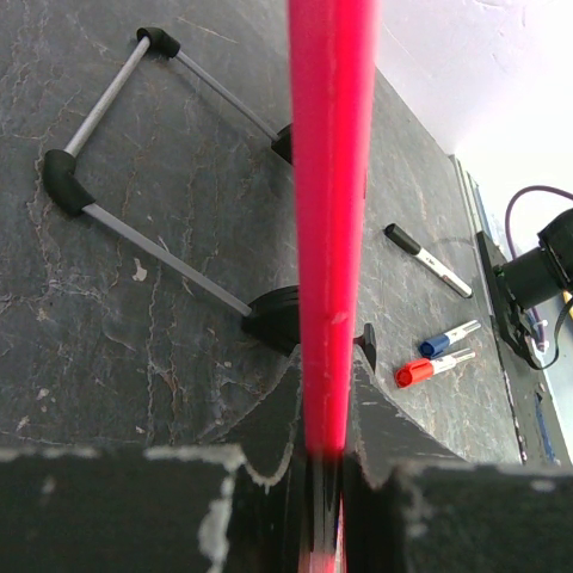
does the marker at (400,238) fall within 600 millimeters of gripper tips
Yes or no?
Yes.
